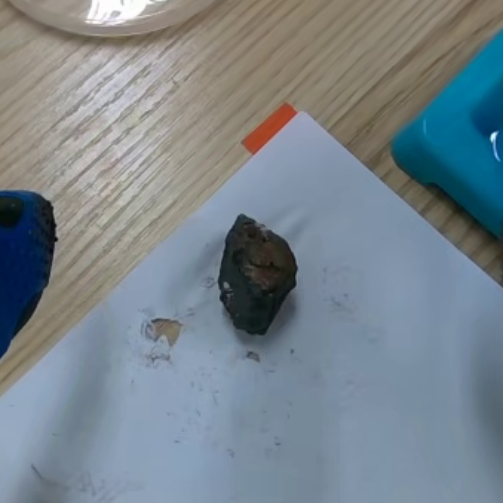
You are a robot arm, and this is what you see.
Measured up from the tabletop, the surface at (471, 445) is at 0 millimetres.
